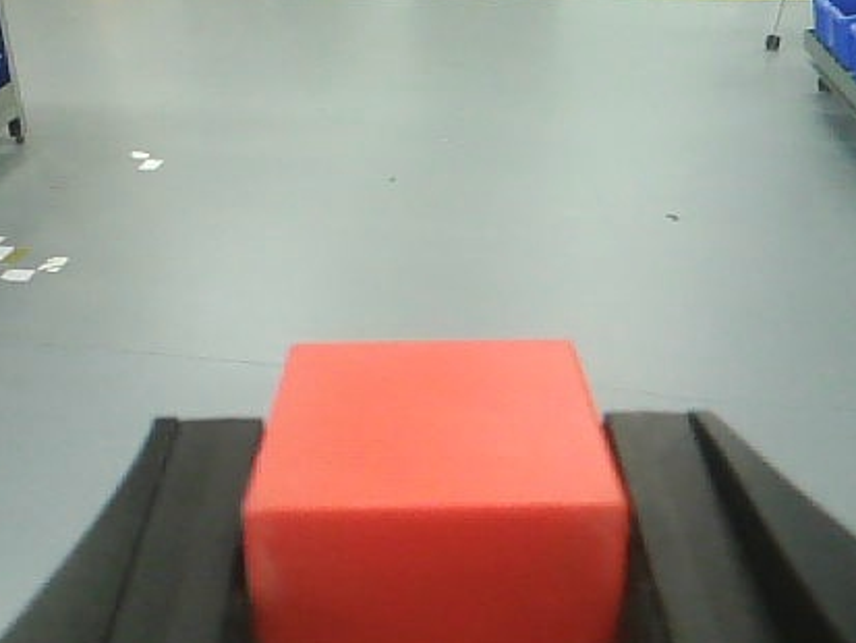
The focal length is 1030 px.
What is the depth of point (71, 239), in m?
2.367
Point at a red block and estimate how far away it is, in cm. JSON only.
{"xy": [438, 515], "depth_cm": 9.0}
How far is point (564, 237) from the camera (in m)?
2.332
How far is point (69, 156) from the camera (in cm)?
280.9
